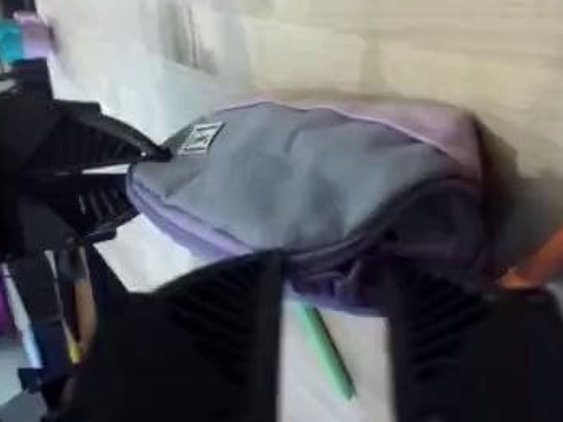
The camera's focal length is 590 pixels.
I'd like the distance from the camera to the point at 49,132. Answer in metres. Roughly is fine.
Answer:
0.35 metres
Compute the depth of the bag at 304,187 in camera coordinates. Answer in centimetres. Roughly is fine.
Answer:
23 centimetres
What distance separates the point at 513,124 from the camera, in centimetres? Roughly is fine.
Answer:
21 centimetres
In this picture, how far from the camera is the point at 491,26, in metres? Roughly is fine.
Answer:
0.21 metres
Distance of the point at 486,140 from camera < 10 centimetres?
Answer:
no
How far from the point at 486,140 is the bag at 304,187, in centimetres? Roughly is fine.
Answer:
7 centimetres
